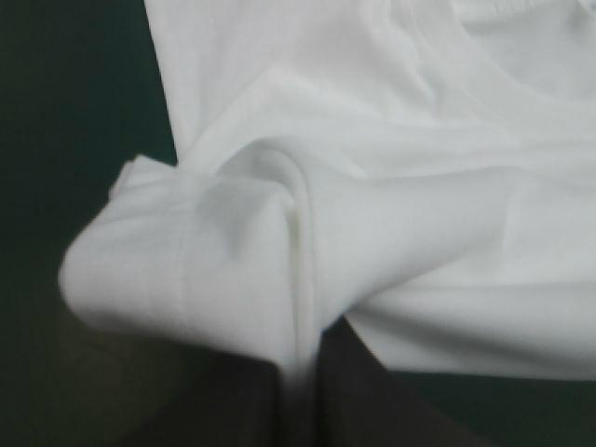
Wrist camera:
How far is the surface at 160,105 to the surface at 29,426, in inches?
6.9 in

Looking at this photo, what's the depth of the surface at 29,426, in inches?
9.3 in

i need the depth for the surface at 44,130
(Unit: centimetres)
23.8 cm

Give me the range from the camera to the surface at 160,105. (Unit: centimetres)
23.8 cm

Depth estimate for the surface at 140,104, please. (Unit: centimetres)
23.8 cm

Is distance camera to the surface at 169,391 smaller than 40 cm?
Yes

